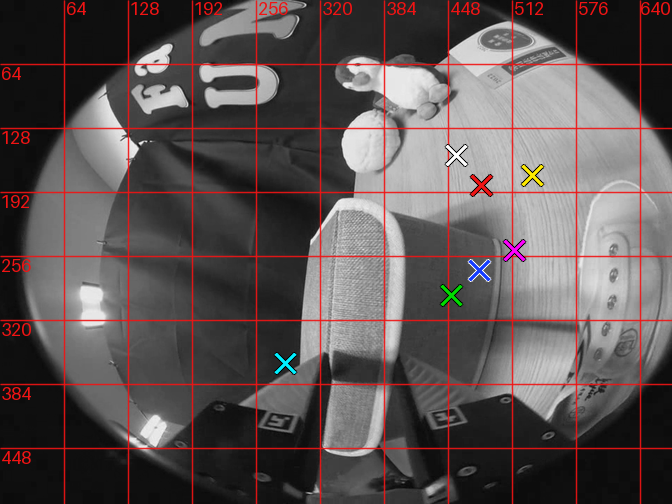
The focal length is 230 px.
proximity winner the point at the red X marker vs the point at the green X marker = point at the green X marker
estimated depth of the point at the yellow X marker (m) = 0.166
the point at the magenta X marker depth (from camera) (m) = 0.190
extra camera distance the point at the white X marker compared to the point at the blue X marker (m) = 0.099
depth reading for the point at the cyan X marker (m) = 0.959
